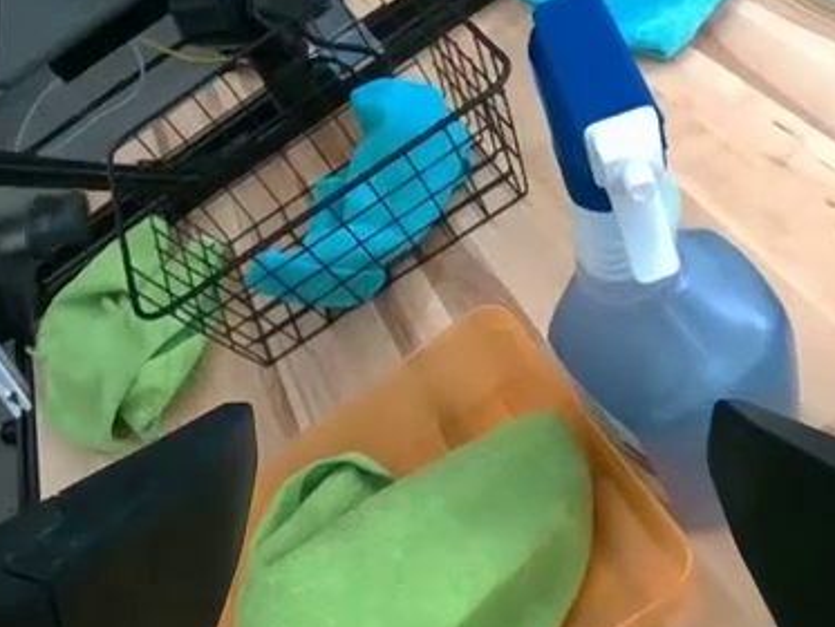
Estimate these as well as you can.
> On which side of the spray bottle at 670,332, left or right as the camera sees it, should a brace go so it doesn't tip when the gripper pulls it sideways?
Left
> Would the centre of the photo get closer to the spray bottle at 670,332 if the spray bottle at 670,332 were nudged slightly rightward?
No
